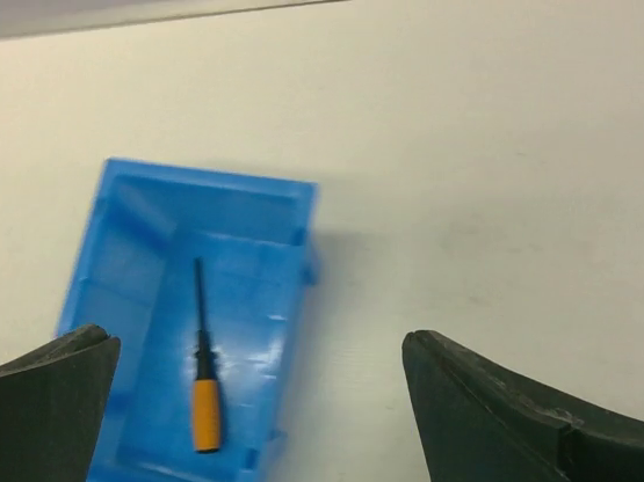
tool tip to the screwdriver: 25.7 cm
